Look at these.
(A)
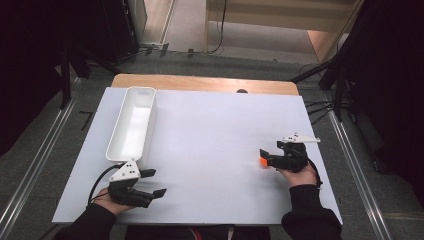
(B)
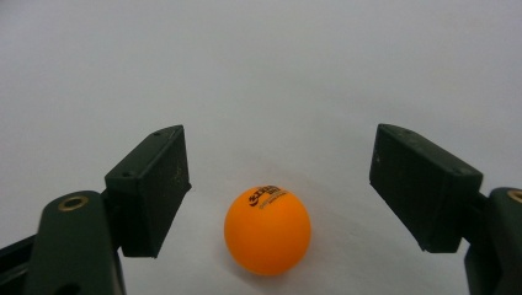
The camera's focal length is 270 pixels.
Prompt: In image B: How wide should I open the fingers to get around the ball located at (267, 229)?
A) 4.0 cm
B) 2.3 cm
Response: A)

